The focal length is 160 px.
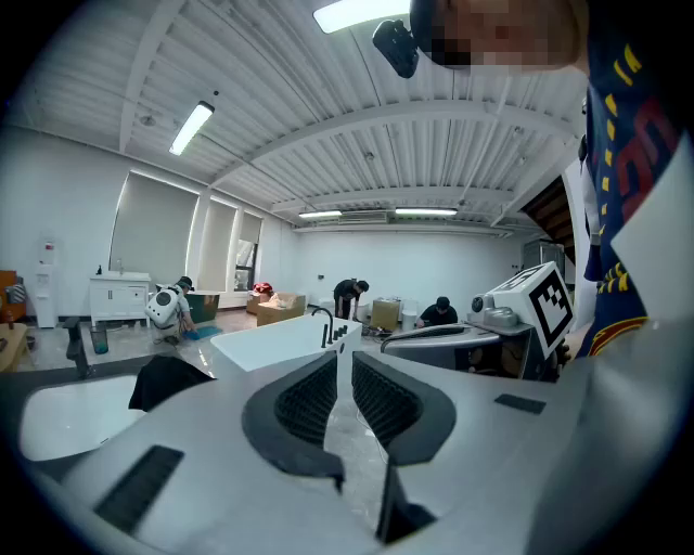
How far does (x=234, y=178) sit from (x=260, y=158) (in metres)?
1.361

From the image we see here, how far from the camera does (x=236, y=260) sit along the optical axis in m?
3.982

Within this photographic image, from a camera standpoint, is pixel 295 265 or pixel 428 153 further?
pixel 295 265

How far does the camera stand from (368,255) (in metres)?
4.792

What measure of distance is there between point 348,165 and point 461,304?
422.4 cm

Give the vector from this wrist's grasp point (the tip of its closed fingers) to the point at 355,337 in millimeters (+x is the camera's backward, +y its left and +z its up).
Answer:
(-1744, -126, -711)

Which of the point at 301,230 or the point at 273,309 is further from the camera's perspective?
the point at 301,230

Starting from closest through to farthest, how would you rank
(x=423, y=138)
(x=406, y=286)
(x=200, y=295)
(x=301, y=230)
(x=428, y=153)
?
(x=423, y=138) < (x=428, y=153) < (x=200, y=295) < (x=406, y=286) < (x=301, y=230)

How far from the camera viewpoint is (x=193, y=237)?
8.919 ft

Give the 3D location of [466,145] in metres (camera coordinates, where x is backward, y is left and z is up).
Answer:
(-1.477, -1.587, 1.652)

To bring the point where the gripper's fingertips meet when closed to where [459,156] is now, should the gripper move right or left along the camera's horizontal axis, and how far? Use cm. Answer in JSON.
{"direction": "right", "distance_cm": 162.5}

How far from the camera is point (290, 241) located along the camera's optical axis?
549.8 centimetres

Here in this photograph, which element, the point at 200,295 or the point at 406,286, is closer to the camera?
the point at 200,295

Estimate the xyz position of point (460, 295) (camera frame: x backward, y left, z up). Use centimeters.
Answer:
(-377.2, -308.8, -58.4)

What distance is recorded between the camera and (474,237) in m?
3.662

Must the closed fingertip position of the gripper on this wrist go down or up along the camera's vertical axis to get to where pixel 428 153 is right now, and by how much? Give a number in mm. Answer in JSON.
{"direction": "up", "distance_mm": 1753}

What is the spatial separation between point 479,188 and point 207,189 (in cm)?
554.2

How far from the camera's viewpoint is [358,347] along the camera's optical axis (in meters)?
2.044

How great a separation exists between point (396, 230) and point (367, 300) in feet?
7.237

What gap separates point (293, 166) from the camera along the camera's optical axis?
2.518 meters

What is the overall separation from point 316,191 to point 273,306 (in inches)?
103.48

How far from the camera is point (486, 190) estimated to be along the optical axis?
216.8cm

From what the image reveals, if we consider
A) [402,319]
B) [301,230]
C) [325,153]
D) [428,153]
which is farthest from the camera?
[301,230]

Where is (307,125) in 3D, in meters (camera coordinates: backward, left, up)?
(-1.605, 0.456, 1.868)

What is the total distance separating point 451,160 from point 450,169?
0.217 m

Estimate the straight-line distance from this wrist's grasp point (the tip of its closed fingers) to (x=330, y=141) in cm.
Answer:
261.5

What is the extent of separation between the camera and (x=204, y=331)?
2222mm
